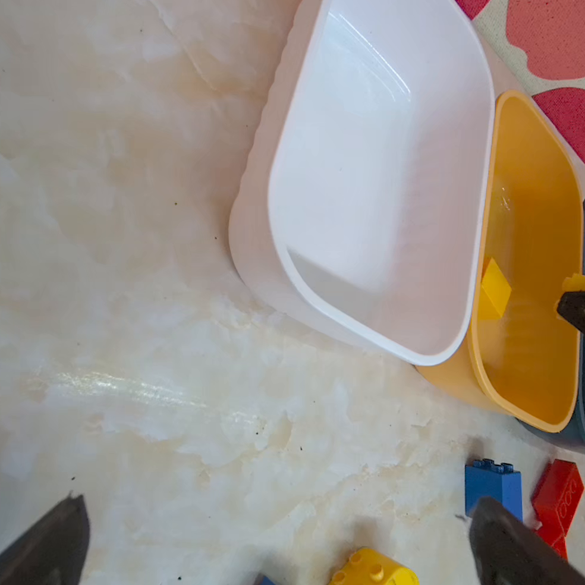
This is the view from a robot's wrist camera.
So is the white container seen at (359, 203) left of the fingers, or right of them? Right.
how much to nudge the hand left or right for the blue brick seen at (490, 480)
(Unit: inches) Right 7.0 inches.
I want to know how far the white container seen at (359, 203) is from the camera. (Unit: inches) 11.8 inches.
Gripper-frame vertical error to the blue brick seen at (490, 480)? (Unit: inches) Down 7.5 inches.
